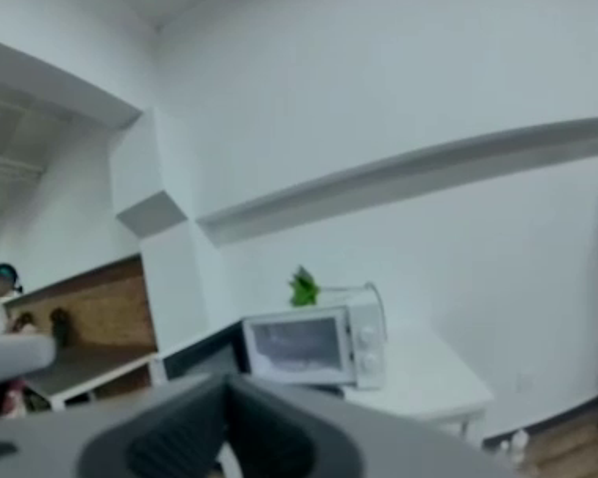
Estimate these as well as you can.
Question: I want to know how far the surface at (350, 238) is from the camera. (Unit: cm) Tell me briefly.
Answer: Roughly 111.5cm.

Question: what is distance of the surface at (255, 211) to the camera
(Unit: cm) Tell me briefly.
Answer: Approximately 122.3cm.

Question: Checking: how far is the surface at (304, 198) from my camera right now (cm)? Tell me briefly.
Answer: Looks like 117.3cm.

Question: camera to the surface at (262, 268) distance pls
(Unit: cm) Tell me briefly.
Answer: I'd estimate 119.6cm.

